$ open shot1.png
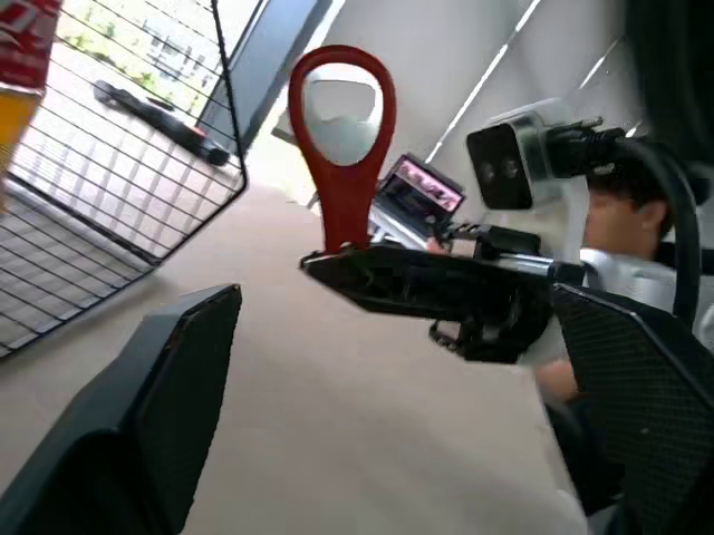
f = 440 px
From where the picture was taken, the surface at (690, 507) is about 6.1 centimetres away.
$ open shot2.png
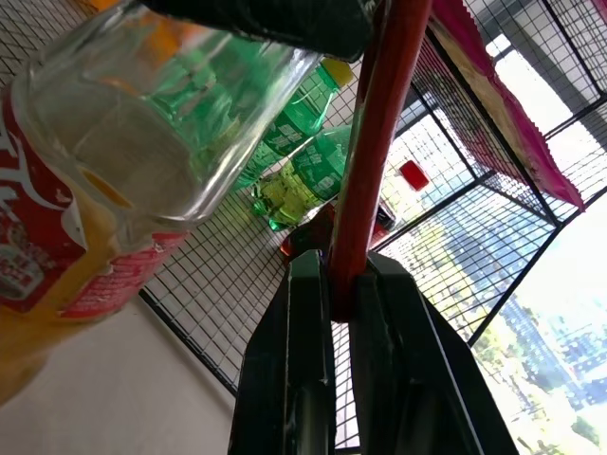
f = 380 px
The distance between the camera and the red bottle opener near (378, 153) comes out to 7.6 centimetres.
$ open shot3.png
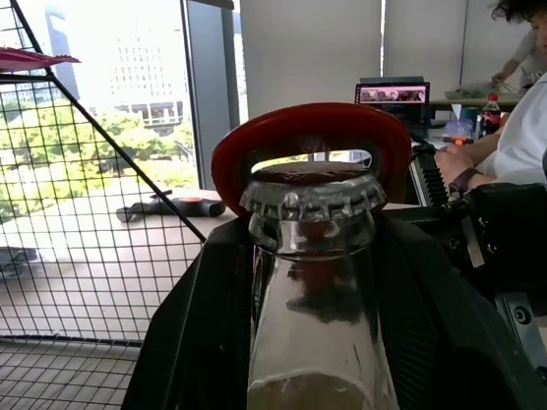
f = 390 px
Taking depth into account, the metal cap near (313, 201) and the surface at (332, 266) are 1.6 centimetres apart.
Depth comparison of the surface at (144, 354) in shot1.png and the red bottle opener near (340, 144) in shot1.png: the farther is the red bottle opener near (340, 144) in shot1.png.
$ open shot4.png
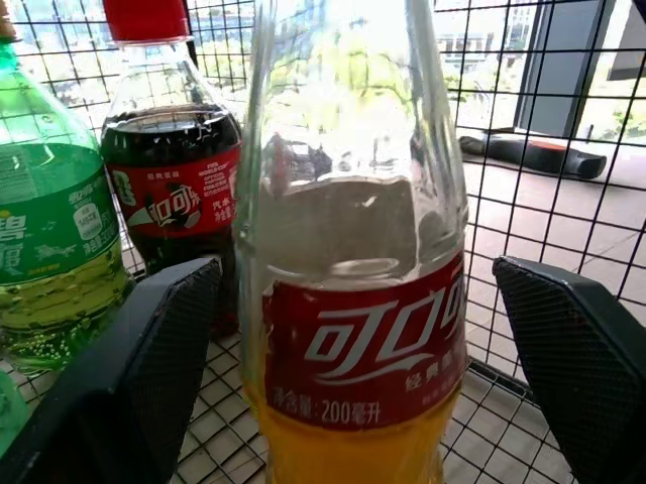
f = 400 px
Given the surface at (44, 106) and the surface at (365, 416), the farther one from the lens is the surface at (44, 106).
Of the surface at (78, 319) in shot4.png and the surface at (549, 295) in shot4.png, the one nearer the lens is the surface at (549, 295) in shot4.png.
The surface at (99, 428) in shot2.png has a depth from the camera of 14.9 centimetres.
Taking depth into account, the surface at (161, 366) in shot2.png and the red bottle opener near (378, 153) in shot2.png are 16.9 centimetres apart.
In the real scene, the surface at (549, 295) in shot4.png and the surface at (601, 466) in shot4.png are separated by 3.0 centimetres, point to point.
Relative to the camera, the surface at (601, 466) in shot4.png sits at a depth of 6.4 centimetres.
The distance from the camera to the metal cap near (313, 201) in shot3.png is 7.7 centimetres.
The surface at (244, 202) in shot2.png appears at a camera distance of 39.0 centimetres.
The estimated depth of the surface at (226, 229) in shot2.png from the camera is 32.3 centimetres.
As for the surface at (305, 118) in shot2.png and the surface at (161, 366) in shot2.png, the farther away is the surface at (305, 118) in shot2.png.
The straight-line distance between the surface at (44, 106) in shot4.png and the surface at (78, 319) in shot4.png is 8.8 centimetres.
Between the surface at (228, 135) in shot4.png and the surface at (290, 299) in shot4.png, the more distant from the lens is the surface at (228, 135) in shot4.png.
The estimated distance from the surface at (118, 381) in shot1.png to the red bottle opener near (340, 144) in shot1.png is 12.5 centimetres.
